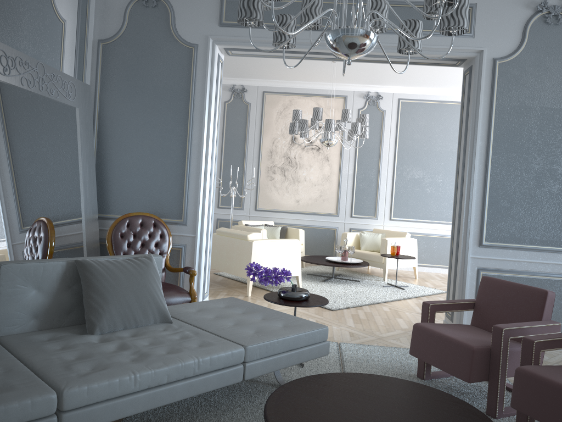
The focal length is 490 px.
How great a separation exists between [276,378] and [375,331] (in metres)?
1.49

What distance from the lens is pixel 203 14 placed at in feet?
12.7

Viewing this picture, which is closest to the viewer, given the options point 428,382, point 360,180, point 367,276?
point 428,382

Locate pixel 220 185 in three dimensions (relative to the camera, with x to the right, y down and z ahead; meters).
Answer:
(-0.93, -0.26, 7.55)

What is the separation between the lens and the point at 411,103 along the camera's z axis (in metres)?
7.32

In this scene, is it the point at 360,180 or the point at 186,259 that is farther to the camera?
the point at 360,180

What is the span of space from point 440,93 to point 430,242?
223 cm

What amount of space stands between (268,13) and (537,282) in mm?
2930

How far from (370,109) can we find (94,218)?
4.81 meters

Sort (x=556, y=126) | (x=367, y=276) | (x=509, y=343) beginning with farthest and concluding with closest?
(x=367, y=276)
(x=556, y=126)
(x=509, y=343)

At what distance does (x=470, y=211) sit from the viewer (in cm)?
374

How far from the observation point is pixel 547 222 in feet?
12.1

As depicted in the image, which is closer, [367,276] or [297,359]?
[297,359]

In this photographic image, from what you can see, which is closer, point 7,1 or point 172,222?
point 7,1

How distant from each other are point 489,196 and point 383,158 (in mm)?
3698

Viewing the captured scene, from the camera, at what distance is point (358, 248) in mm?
6933

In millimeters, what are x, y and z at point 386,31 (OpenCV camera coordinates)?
(545, -888, 2523)

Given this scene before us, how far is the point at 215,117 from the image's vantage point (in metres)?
3.96

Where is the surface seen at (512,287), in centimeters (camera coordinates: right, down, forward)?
(133, 49, 280)

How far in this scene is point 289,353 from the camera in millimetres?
2349

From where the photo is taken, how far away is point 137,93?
3.91 metres

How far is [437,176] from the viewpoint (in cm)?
731

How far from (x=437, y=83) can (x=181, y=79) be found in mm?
4326
